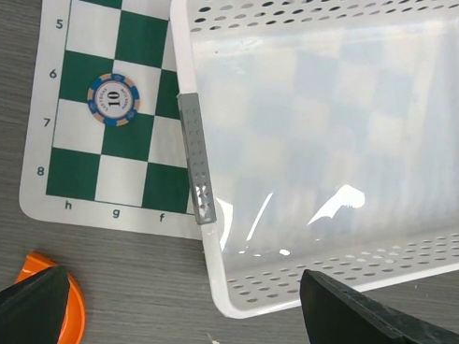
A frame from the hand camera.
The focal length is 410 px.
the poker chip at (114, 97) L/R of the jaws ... left
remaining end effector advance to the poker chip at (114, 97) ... 19.5 centimeters
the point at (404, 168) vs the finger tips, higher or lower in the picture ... higher
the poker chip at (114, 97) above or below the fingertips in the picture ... above
